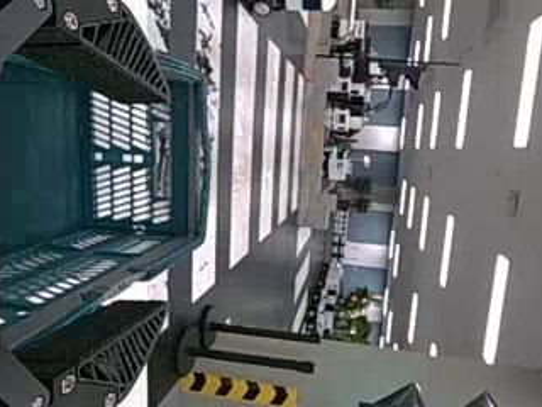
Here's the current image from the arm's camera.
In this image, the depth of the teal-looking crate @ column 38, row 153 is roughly 0.4m.
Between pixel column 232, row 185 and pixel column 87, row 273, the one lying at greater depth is pixel column 232, row 185.
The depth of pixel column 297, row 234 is 6.8m.
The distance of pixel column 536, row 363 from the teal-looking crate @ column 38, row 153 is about 3.8m.
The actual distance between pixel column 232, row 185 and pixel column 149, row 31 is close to 1.6m.
